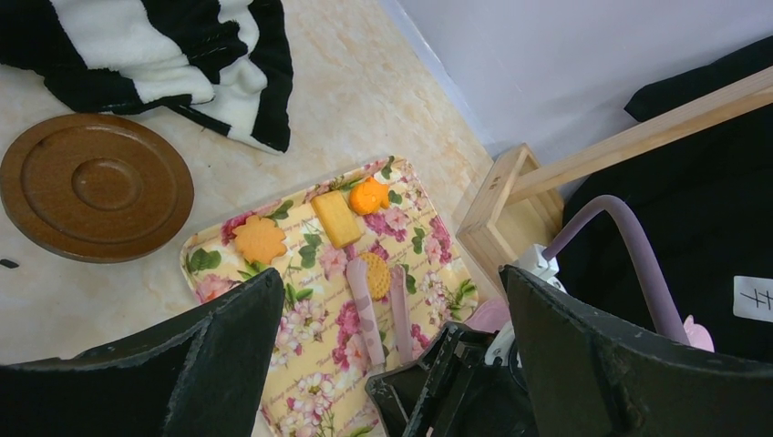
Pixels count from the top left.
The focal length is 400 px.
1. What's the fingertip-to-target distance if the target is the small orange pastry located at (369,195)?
277 mm
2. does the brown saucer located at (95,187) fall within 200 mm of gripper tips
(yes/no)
No
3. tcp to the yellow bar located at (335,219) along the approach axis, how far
169 mm
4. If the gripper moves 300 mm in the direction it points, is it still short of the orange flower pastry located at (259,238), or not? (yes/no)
No
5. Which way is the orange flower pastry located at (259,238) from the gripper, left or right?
Left
